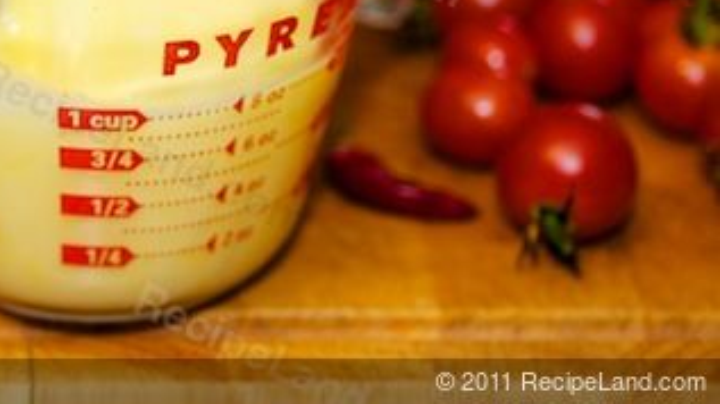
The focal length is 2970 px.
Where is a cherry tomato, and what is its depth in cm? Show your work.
Position in the image: (571, 169)
Edges: (500, 157), (637, 182)
Apparent span = √((637 - 500)² + (182 - 157)²) = 139 px
Real span ≈ 2.5 cm
Depth = focal length · real span / apparent span = 2970 · 2.5 / 139 = 53.4 cm
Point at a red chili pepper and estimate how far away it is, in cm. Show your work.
Position in the image: (391, 189)
Edges: (325, 162), (471, 216)
Apparent span = √((471 - 325)² + (216 - 162)²) = 156 px
Real span ≈ 2.9 cm
Depth = focal length · real span / apparent span = 2970 · 2.9 / 156 = 55.2 cm
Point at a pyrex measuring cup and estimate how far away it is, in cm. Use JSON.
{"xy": [107, 12], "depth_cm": 49.7}
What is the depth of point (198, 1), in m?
0.495
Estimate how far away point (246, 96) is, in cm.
49.6
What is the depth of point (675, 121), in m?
0.569
